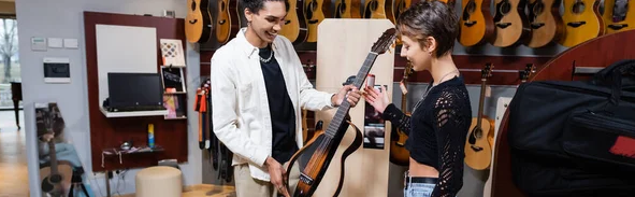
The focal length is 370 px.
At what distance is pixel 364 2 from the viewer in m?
2.94

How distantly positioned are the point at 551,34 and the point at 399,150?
131cm

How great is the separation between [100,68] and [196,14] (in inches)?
35.1

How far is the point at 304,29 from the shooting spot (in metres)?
2.93

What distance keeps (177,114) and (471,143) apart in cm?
255

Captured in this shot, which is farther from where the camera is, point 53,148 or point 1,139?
point 1,139

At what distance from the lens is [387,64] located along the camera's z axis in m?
2.01

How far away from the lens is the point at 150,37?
3165 millimetres

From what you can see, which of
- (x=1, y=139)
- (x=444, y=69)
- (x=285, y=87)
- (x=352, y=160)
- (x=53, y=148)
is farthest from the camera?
(x=1, y=139)

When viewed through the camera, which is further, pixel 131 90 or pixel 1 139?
pixel 1 139

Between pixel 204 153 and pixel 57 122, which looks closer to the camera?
pixel 57 122

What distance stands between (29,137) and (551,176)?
11.6 ft

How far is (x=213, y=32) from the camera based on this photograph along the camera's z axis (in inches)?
135

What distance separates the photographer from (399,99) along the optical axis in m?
3.07

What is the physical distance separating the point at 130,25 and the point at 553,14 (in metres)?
3.20

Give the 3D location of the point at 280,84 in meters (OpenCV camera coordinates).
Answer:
(-0.16, -0.06, 1.60)

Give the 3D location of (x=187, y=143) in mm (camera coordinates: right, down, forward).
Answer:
(-1268, 440, 3568)

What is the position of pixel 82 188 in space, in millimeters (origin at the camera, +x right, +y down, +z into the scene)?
(-1843, 707, 2865)

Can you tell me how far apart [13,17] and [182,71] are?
640cm

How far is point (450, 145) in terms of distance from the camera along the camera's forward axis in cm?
98

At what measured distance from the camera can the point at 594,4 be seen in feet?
7.44

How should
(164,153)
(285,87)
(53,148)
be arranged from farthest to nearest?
(164,153) > (53,148) > (285,87)

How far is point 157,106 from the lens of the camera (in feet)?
10.0
